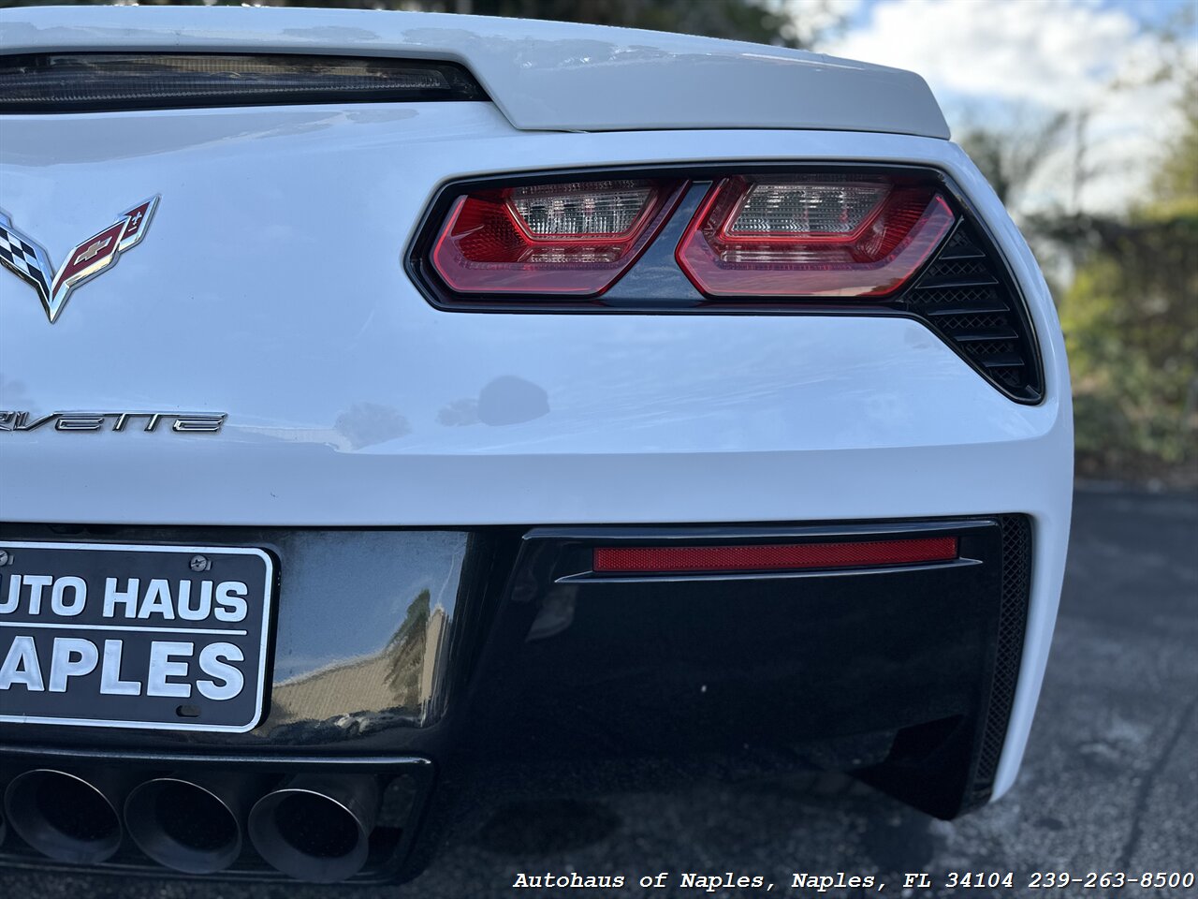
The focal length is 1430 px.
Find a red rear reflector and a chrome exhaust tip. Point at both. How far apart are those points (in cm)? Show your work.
Red rear reflector: pixel (771, 555), depth ≈ 122.9 cm
Chrome exhaust tip: pixel (316, 826), depth ≈ 128.1 cm
Offset across the image ≈ 47.0 cm
Depth offset = 128.1 − 122.9 = 5.2 cm
Total distance = √(offset across the image² + depth offset²) = √(47.0² + 5.2²) = 47.3 cm
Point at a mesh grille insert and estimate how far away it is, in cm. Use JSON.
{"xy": [1005, 650], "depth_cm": 133.6}
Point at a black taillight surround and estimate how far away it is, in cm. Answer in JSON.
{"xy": [681, 296], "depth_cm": 123.4}
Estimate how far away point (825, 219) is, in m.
1.261
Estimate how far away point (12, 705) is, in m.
1.221
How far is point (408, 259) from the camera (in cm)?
122.2
